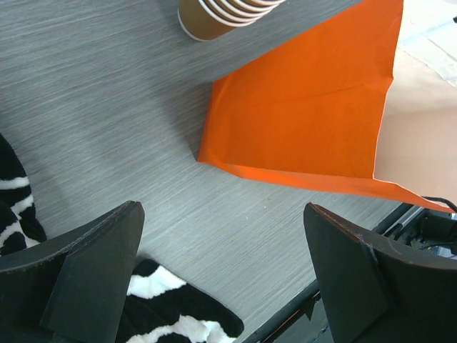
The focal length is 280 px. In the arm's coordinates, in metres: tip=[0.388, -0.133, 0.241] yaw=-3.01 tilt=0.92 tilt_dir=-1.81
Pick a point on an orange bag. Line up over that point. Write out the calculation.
Orange bag: pixel (294, 119)
Where the gripper would land: (148, 180)
Offset right in the image ≈ 0.071 m
Offset up in the image ≈ 0.054 m
Image right, in the arm's axes = (cos(yaw), sin(yaw)) = (cos(-3.01), sin(-3.01)) = (-0.991, -0.131)
Image up, in the arm's axes = (-sin(yaw), cos(yaw)) = (0.131, -0.991)
Move = offset right · image right + offset up · image up = 0.071 · (-0.991, -0.131) + 0.054 · (0.131, -0.991) = (-0.063, -0.063) m
New position = tip + move = (0.388, -0.133) + (-0.063, -0.063) = (0.325, -0.196) m
Length of the move = √((-0.063)² + (-0.063)²) = 0.089 m
Lined up before the move (within 0.02 m)? 0.089 ≥ 0.02, so no
